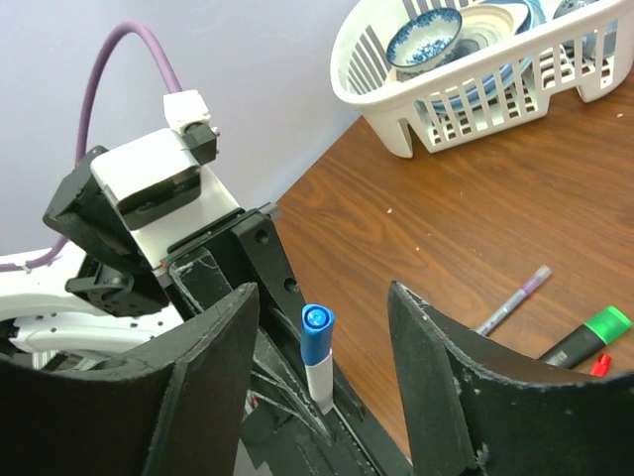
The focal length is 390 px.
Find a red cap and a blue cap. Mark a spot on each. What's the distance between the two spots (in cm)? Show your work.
Red cap: pixel (601, 366), depth ≈ 36.9 cm
Blue cap: pixel (318, 317), depth ≈ 14.1 cm
Difference in the image plane ≈ 28.3 cm
Depth difference = 36.9 − 14.1 = 22.8 cm
Total distance = √(difference in the image plane² + depth difference²) = √(28.3² + 22.8²) = 36.3 cm
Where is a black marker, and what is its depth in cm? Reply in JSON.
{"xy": [610, 322], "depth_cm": 37.8}
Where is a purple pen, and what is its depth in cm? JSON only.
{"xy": [540, 277], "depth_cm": 44.0}
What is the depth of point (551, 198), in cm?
48.8
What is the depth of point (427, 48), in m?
0.62
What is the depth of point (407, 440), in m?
0.43
